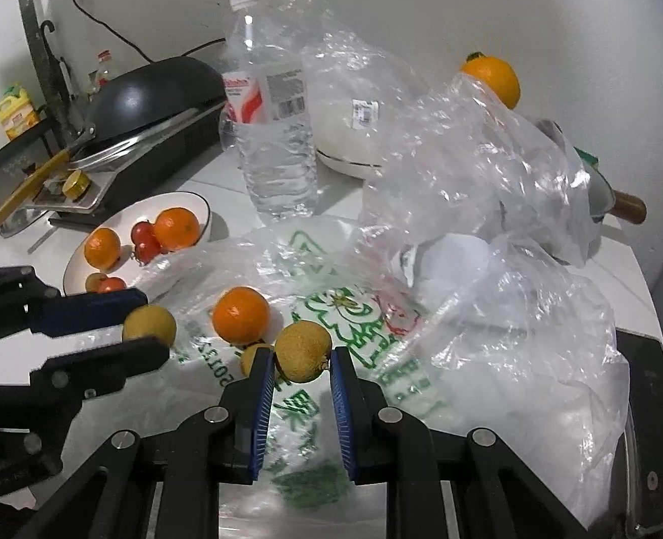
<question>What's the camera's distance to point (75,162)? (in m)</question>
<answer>Roughly 0.348 metres from the viewpoint.</answer>
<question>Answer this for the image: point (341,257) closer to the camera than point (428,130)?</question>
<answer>nope</answer>
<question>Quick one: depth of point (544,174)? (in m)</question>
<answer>That's 0.124 metres.</answer>
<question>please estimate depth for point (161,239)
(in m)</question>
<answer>Close to 0.257 metres.</answer>
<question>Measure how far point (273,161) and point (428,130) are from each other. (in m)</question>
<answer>Estimated: 0.134 metres.</answer>
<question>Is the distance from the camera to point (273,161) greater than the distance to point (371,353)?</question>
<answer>yep</answer>
